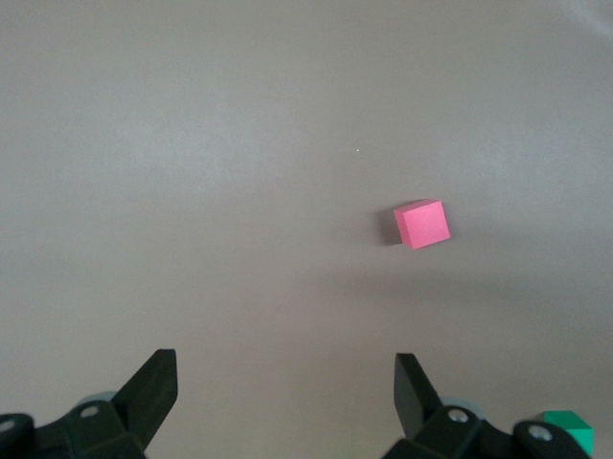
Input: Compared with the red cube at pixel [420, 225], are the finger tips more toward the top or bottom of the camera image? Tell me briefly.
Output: The finger tips are closer to the bottom edge than the red cube at pixel [420, 225].
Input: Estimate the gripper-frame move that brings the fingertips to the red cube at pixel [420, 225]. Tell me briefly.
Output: Estimate: 17.6 cm right, 4.0 cm up and 39.7 cm forward.
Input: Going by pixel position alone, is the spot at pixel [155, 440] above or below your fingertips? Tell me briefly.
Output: In the photo, the spot at pixel [155, 440] is below the fingertips.
